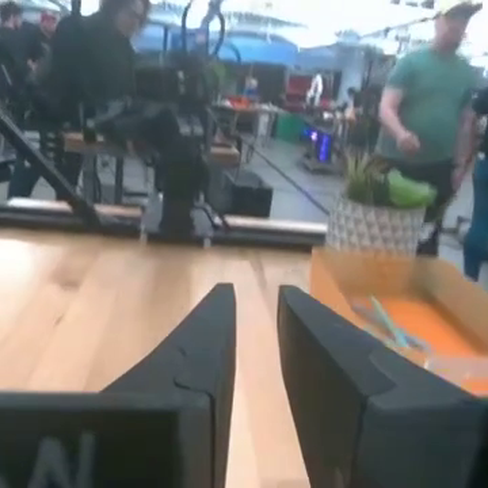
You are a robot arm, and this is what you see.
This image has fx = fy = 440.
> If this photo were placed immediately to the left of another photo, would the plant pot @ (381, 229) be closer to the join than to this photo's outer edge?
yes
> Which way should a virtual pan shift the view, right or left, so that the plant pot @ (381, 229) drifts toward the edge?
left
